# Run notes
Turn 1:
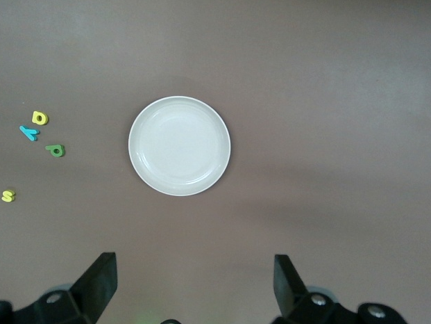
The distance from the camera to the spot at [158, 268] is 617 mm.
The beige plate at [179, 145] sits 545 mm from the camera.
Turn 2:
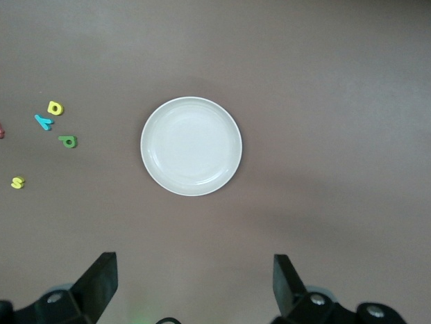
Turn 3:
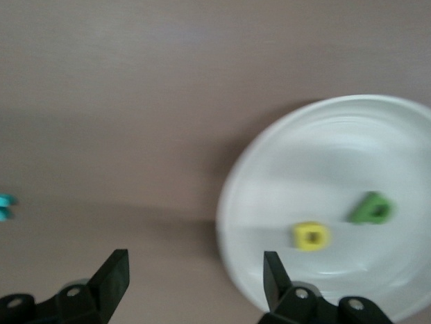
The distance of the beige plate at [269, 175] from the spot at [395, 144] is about 100 mm.
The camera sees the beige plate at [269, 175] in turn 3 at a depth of 218 mm.
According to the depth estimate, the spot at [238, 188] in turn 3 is 211 mm from the camera.
